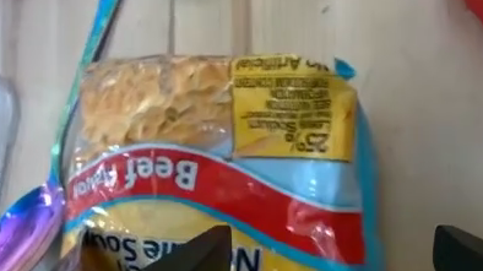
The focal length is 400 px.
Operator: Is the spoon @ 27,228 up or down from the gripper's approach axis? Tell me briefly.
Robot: Move down.
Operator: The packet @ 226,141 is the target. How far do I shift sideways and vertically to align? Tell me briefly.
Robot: Just 0.032m left and 0.023m up.
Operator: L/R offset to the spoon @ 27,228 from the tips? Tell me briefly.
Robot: Approximately 0.142m left.
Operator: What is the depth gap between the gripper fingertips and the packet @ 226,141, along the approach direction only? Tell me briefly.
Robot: 0.021m or so.
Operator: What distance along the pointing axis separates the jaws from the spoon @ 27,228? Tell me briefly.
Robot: Looks like 0.072m.
